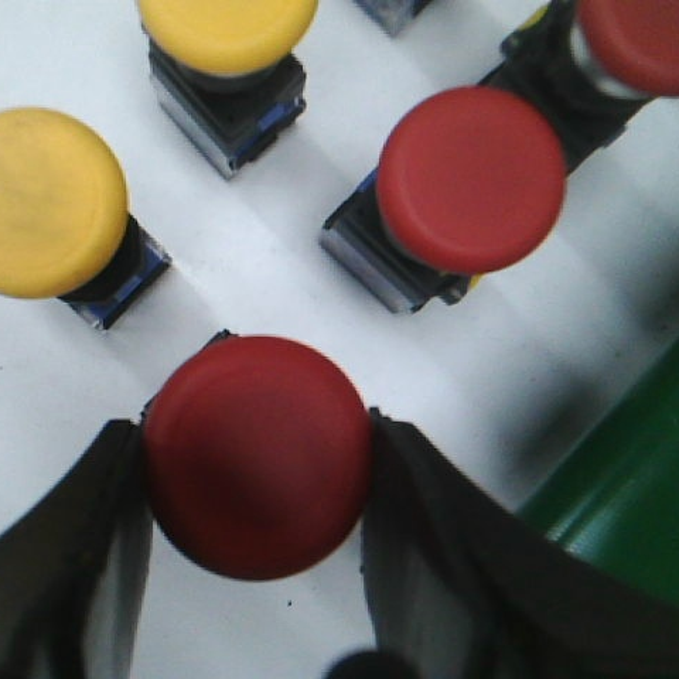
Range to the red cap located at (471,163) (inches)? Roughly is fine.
6 in
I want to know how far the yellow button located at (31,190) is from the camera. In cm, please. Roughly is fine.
14 cm
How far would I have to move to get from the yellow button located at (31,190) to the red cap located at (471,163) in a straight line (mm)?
88 mm
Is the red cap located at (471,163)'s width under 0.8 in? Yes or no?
no
